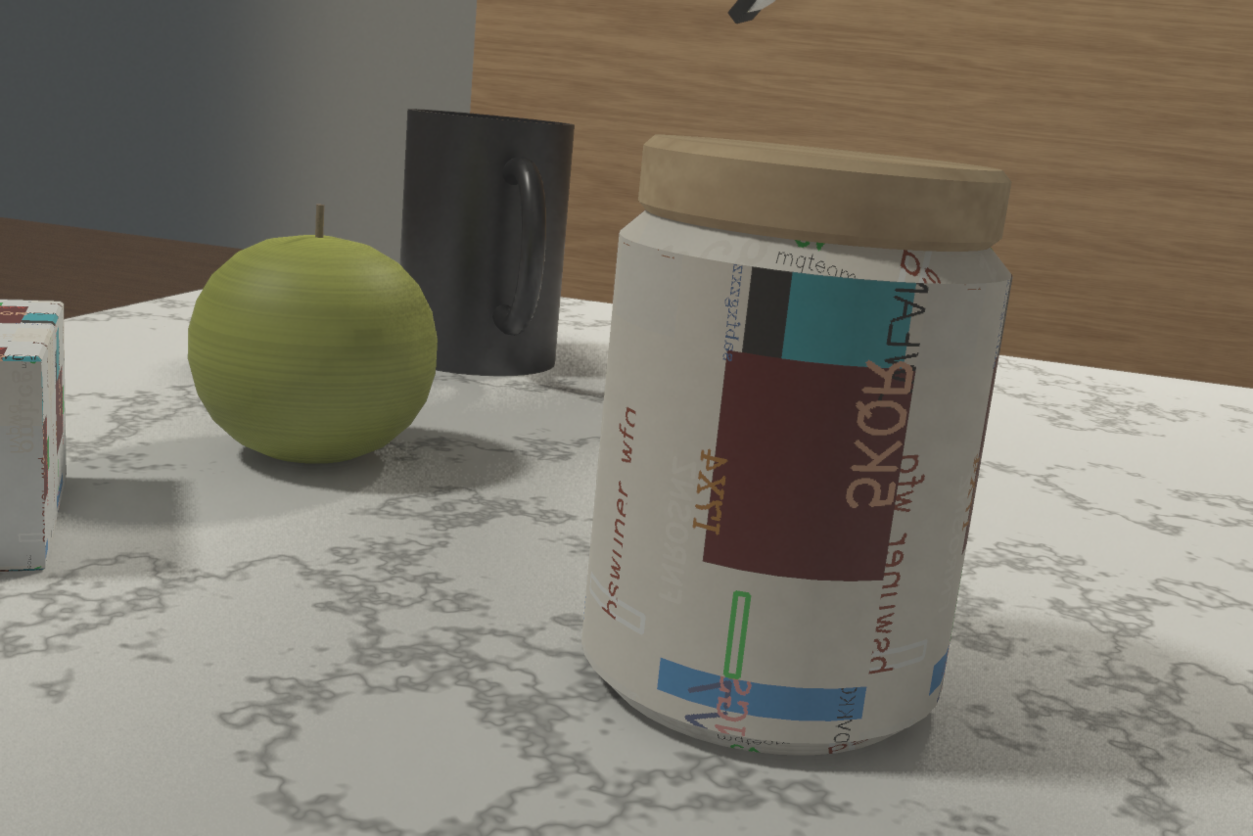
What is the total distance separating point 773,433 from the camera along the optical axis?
0.740 feet

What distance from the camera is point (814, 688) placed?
0.237 meters

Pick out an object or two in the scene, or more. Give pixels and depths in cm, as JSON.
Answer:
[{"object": "mug", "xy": [485, 236], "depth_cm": 53.0}]

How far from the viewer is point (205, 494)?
0.363 m

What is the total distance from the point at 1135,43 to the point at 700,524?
2.796ft

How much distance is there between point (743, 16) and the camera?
66.8 cm

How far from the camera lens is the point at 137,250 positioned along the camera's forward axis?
523.9 cm

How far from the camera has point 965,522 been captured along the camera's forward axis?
0.250 metres

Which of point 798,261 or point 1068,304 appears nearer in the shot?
point 798,261

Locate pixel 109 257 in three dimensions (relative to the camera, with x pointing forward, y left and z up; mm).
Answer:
(4972, 2065, 639)

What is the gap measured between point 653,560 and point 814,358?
0.052m

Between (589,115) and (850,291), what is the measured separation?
0.865 meters

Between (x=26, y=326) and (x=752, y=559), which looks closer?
(x=752, y=559)

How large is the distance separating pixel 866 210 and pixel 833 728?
9.9 centimetres

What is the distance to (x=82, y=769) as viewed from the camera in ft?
0.717

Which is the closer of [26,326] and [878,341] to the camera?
[878,341]

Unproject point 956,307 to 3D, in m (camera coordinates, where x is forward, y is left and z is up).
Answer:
(0.226, -0.060, 0.020)

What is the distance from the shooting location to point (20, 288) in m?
4.185
